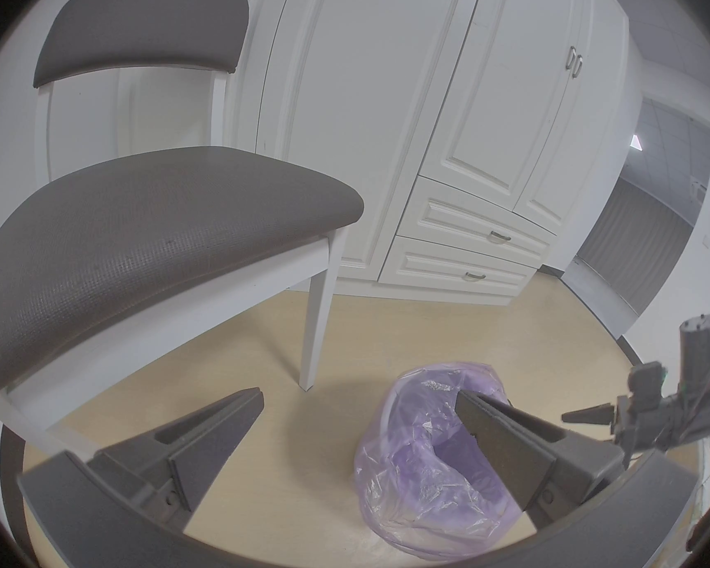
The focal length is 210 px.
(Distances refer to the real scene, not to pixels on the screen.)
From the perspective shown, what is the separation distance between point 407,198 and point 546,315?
1249 mm

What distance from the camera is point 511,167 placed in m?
0.516

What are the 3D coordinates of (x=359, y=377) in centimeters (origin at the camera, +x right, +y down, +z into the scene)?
(1.1, 24.1, 52.3)

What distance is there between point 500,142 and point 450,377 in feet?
2.071

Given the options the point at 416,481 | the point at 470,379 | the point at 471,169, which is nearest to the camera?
the point at 416,481

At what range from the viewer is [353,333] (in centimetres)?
63.8

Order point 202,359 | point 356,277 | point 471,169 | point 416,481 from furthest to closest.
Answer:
1. point 356,277
2. point 471,169
3. point 202,359
4. point 416,481

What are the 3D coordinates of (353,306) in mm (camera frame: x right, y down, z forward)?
(-4, 78, 727)

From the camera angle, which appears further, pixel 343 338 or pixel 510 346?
pixel 510 346

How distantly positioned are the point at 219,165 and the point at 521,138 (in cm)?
75.8

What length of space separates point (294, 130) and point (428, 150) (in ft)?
1.059

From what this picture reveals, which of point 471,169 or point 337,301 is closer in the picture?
point 471,169

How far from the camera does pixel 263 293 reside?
0.184 metres

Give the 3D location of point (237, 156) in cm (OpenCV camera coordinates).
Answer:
(-16.4, -17.7, 24.9)

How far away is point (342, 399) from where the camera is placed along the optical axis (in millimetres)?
467

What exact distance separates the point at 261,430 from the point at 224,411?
0.419m

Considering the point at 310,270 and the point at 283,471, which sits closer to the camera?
the point at 310,270

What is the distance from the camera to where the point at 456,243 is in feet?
2.181

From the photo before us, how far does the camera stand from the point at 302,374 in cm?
42.8

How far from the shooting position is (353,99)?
14.79 inches

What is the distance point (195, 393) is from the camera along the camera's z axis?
1.227 ft

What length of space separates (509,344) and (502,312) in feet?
0.753

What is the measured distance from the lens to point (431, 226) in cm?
61.0
